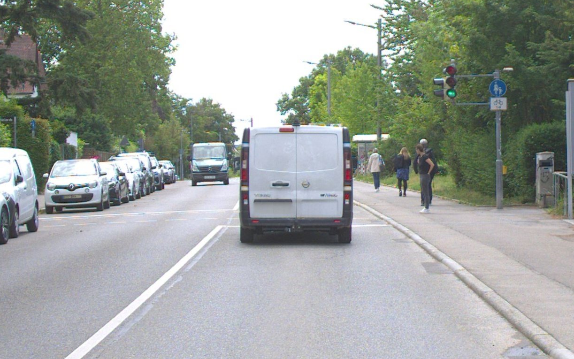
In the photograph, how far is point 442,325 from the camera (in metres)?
14.1

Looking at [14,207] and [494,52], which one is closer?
[14,207]

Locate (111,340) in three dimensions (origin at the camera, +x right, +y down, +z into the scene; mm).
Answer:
(-1393, 1273, 12880)

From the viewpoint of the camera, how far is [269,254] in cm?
2323

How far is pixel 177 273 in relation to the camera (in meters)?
19.5

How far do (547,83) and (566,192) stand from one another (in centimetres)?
344

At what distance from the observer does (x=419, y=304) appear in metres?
15.9

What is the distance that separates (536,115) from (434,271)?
86.1ft

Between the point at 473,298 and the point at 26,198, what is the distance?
16.5m

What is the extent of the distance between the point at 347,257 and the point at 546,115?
73.4 feet

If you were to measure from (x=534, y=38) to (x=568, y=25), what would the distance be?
23.8ft

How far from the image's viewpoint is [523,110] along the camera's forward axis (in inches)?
1740

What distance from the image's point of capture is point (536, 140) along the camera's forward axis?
4189cm

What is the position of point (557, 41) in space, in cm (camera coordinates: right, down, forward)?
(621, -316, 3672)

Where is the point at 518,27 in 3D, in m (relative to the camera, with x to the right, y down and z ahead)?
(6.44, -4.20, 44.54)

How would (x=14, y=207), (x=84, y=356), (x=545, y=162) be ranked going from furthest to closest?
(x=545, y=162) → (x=14, y=207) → (x=84, y=356)

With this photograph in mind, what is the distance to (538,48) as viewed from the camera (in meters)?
43.7

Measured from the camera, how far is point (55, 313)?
15.0 m

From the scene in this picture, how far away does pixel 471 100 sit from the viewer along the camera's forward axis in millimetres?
47387

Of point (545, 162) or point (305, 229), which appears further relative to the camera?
point (545, 162)

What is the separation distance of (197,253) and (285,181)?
2.67 m

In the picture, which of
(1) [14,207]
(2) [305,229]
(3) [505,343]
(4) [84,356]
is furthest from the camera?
(1) [14,207]
